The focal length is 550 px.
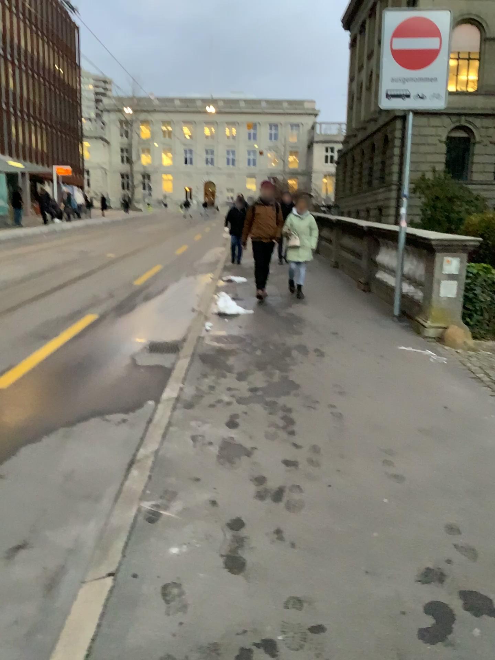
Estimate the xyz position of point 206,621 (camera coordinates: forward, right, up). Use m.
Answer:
(2.00, -0.15, -1.09)

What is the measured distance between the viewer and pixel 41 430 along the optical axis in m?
3.87

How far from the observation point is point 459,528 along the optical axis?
8.27ft

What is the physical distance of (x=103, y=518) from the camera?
2770 mm

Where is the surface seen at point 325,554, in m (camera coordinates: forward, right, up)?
(2.36, 0.34, -1.00)

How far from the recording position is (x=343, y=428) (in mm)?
3662

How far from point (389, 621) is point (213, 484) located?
1217 millimetres

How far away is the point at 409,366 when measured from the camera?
498 centimetres

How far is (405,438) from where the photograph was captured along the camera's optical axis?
11.5 ft

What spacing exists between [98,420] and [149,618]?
86.2 inches

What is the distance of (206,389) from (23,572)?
86.8 inches

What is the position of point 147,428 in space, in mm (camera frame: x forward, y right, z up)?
(3867, -701, -741)

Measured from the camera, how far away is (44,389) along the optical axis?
4.59 meters

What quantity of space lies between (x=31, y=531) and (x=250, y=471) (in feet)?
3.82

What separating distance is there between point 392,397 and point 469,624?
2.32m

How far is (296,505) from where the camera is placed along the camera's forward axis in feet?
9.02

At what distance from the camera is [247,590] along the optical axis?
2152mm
